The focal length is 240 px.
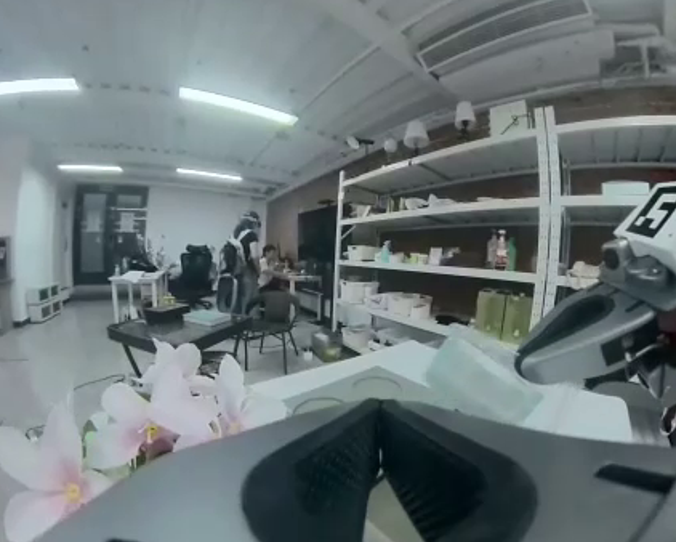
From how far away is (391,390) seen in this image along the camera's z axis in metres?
0.353

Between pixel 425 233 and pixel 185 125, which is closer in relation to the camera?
pixel 425 233

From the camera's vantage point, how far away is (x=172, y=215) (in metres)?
5.056

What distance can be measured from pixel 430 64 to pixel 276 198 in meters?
4.898

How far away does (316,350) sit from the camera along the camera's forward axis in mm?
2511

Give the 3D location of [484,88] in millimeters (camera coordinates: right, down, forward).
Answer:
(1203, -1607, 1591)

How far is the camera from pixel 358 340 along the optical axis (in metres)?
2.298

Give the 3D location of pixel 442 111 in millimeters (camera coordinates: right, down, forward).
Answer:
(1045, -1696, 2145)

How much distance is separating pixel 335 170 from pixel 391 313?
2.883m

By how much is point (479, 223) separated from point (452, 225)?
0.894ft

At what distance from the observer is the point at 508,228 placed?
1.669 metres

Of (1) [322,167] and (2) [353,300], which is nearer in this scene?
(2) [353,300]

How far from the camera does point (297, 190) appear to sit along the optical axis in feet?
16.635

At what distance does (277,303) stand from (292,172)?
371.2 cm

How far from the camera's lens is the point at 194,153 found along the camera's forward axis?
4.064 meters

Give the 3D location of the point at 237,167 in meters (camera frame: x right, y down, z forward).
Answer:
(-2.099, -2.136, 4.759)

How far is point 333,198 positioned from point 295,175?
170.4cm

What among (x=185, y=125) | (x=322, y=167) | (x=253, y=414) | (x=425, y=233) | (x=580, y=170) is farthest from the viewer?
(x=322, y=167)

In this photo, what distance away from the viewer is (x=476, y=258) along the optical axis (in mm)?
1458

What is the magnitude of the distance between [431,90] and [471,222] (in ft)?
5.137

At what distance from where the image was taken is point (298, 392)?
0.434m

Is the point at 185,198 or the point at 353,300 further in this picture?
the point at 185,198

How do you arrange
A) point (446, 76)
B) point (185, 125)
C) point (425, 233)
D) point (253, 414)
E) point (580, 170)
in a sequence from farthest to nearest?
point (185, 125)
point (425, 233)
point (446, 76)
point (580, 170)
point (253, 414)
